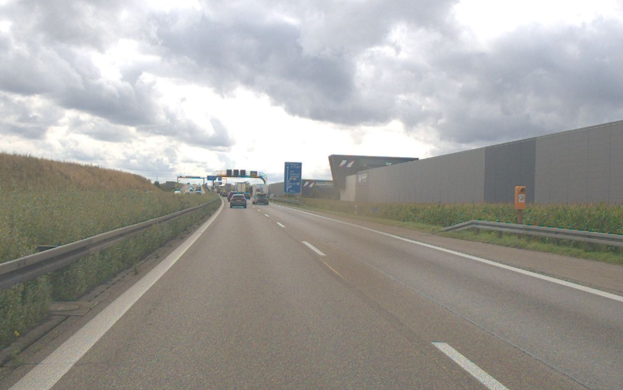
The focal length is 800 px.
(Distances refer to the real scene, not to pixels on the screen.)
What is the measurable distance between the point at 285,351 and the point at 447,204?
44559 mm

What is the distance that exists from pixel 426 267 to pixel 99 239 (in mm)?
7385

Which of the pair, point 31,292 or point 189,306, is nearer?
point 31,292

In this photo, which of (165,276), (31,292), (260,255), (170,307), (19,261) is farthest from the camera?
(260,255)

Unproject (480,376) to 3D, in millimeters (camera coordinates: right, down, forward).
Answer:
(1443, 1481, 6930)

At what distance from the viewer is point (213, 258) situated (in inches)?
744

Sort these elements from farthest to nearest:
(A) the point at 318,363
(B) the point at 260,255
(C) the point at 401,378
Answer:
(B) the point at 260,255, (A) the point at 318,363, (C) the point at 401,378

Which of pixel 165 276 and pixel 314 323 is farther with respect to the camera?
pixel 165 276

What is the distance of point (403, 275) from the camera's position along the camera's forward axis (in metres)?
15.4

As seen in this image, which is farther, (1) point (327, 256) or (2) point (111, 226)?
(1) point (327, 256)

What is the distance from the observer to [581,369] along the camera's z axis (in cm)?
728

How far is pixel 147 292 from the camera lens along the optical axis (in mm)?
12177

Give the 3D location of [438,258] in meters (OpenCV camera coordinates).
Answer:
(3.11, 1.48, 19.79)

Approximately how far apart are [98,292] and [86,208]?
2877 mm

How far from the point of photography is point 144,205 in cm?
2108

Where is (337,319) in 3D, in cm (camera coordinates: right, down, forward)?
(32, 146, 991)

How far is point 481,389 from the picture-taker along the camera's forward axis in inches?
254

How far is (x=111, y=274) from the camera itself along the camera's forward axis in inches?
552

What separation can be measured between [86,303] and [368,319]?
3927mm

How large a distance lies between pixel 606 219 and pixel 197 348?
24812mm

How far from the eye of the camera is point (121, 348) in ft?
25.6

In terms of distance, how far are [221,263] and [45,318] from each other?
26.8 ft

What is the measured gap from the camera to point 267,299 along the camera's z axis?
37.8 feet
